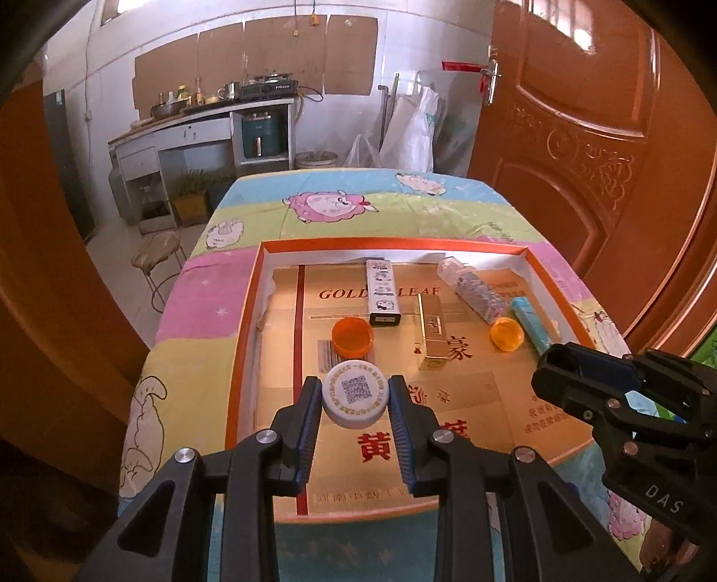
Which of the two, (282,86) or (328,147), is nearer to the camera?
(282,86)

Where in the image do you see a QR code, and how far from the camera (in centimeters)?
[356, 393], 11.3 centimeters

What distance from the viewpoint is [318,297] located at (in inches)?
9.45

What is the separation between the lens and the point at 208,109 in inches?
39.94

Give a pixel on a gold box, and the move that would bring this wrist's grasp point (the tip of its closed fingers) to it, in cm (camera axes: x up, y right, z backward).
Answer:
[431,331], offset (2.1, 5.5, -6.4)

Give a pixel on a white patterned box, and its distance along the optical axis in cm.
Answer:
(382, 293), 22.8 cm

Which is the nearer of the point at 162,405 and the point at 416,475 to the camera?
the point at 416,475

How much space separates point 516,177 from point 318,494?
924 millimetres

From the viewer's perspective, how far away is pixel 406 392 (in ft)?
0.34

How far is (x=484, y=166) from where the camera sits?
0.82m

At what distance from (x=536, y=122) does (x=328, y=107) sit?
1461 millimetres

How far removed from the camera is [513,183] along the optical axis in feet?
2.30

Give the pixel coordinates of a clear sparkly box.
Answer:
[474, 291]

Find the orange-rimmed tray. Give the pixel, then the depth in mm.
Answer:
[251, 313], 201 mm

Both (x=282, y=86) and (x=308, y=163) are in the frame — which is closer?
(x=282, y=86)

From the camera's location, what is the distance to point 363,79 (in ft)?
4.54

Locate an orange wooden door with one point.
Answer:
[604,134]

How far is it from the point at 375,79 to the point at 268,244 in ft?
6.41

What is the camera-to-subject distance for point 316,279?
0.842 feet

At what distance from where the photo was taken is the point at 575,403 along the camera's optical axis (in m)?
0.09

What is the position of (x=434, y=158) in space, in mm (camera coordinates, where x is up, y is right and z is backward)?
(912, 461, -1394)

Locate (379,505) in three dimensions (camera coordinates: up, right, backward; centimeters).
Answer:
(-11.3, 1.4, -13.2)

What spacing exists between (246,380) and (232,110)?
1.52 metres
